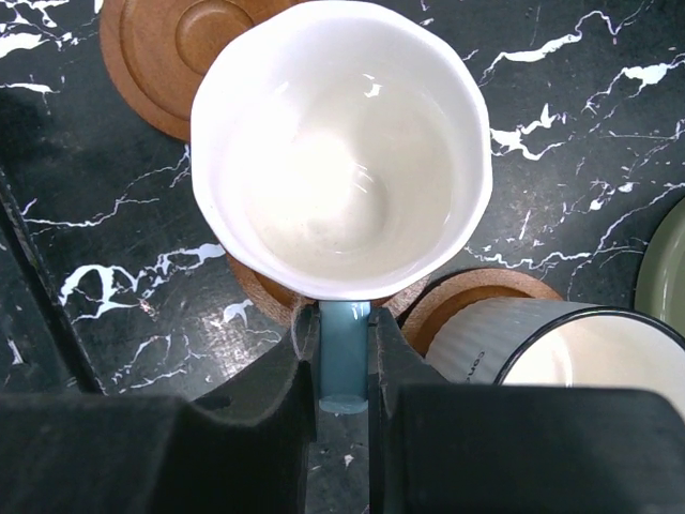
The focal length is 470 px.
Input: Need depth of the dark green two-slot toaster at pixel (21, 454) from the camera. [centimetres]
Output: This photo doesn't show any dark green two-slot toaster.
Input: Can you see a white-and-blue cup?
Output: Yes
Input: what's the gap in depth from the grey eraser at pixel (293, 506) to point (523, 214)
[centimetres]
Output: I can't find the grey eraser in this picture.
